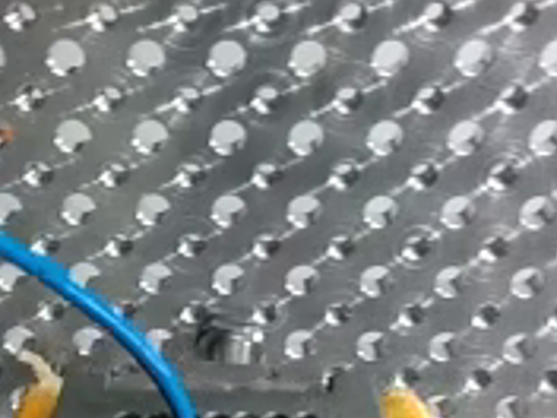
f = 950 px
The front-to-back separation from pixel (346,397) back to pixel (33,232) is 122mm.
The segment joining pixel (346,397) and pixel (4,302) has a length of 155mm.
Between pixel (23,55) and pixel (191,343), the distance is 90mm.
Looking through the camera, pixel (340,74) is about 238mm away.
